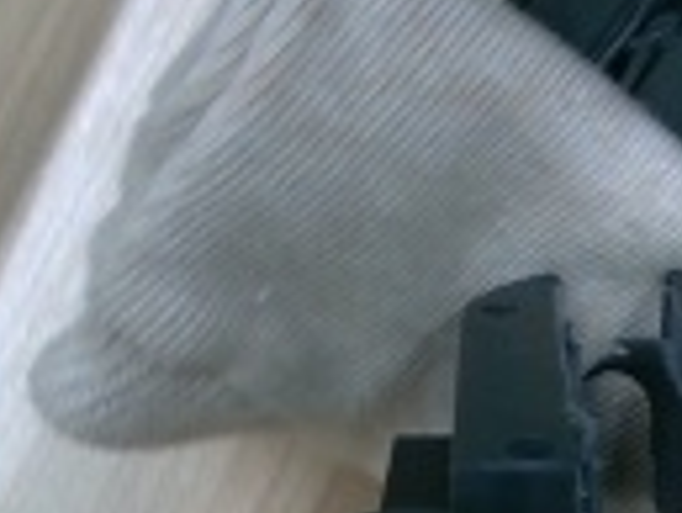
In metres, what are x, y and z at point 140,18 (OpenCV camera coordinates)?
(-0.025, -0.030, 0.158)

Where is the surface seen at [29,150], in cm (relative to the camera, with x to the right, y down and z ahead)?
(-3.8, -1.3, 15.3)

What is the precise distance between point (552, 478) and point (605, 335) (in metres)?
0.024

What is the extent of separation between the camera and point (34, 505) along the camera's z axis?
13.7 centimetres

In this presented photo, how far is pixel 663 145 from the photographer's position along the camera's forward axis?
8.9 cm

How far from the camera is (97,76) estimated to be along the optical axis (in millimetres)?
156

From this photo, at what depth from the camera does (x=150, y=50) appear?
0.514ft

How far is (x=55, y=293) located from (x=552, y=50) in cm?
8.0

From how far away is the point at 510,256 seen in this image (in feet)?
0.300

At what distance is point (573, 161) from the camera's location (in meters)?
0.088

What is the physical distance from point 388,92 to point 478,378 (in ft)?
0.072

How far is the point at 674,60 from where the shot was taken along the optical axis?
101 millimetres

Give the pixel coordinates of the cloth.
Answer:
[314, 208]

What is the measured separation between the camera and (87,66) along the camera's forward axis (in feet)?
0.513
